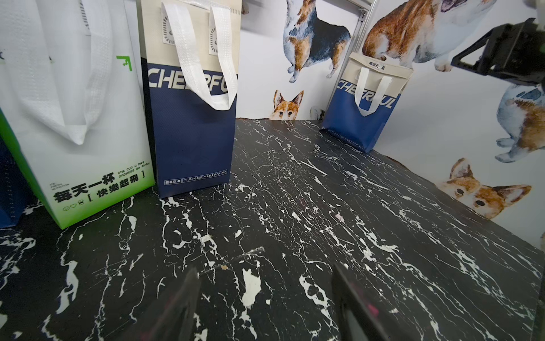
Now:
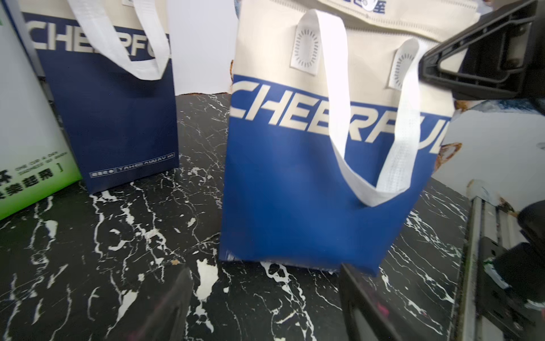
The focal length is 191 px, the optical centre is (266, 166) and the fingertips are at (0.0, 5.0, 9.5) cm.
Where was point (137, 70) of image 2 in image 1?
[213, 102]
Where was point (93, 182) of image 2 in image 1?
[164, 188]
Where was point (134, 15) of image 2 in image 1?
[216, 61]
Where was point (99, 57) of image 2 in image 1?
[188, 92]
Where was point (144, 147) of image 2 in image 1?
[206, 163]
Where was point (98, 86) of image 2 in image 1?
[183, 113]
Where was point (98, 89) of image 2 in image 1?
[182, 116]
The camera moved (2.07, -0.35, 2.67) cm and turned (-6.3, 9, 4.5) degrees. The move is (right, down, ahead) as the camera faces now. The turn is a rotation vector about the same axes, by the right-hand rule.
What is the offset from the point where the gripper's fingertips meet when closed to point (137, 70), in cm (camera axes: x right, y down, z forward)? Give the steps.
Match in image 1: (213, 102)
Lens distortion: small
Without the rotation = (213, 102) rotated by (6.3, -9, -4.5) degrees = (169, 79)
Shift in x = 169 - 137 = 32 px
Pixels from centre = 169 - 266 = -97 px
Depth = (focal length * move right - pixels from centre * move ahead) / shift = (191 * 2.07 - (-97) * 2.67) / 32 = (395.37 - (-258.99)) / 32 = 654.36 / 32 = 20.4 cm
Right of the camera ≈ -13.8 cm
Down from the camera ≈ -9.7 cm
Offset = (right, down, depth) - fingertips = (-13.8, -9.7, 20.4) - (0.0, 5.0, 9.5) = (-13.8, -14.7, 10.9) cm
Between the fingers? no
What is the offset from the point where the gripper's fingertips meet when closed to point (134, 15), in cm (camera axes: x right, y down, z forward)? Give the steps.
Match in image 1: (216, 61)
Lens distortion: small
Without the rotation = (216, 61) rotated by (6.3, -9, -4.5) degrees = (167, 30)
Shift in x = 167 - 134 = 33 px
Pixels from centre = 167 - 266 = -99 px
Depth = (focal length * move right - pixels from centre * move ahead) / shift = (191 * 2.07 - (-99) * 2.67) / 33 = (395.37 - (-264.33)) / 33 = 659.7 / 33 = 20.0 cm
Right of the camera ≈ -13.9 cm
Down from the camera ≈ -14.9 cm
Offset = (right, down, depth) - fingertips = (-13.9, -14.9, 20.0) - (0.0, 5.0, 9.5) = (-13.9, -19.9, 10.5) cm
Between the fingers? no
